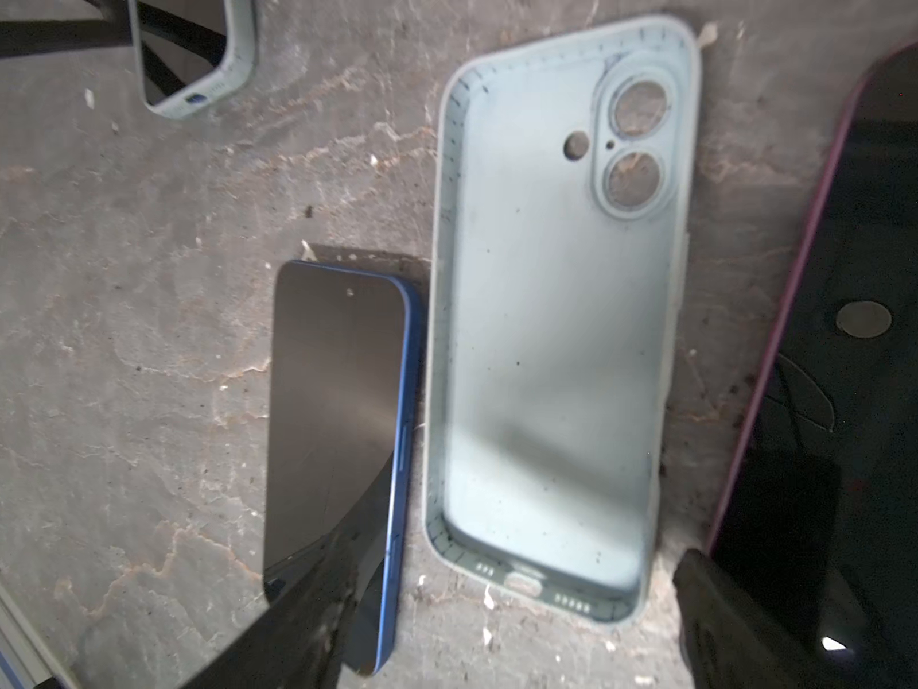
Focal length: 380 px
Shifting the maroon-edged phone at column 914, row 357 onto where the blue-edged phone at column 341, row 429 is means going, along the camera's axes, 15.1 cm to the left, 2.8 cm down and 7.0 cm forward.
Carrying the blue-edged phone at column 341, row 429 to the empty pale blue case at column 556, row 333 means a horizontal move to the right in the frame.
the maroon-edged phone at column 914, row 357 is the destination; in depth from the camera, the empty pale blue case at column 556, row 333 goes closer
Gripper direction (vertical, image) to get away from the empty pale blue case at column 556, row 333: down.
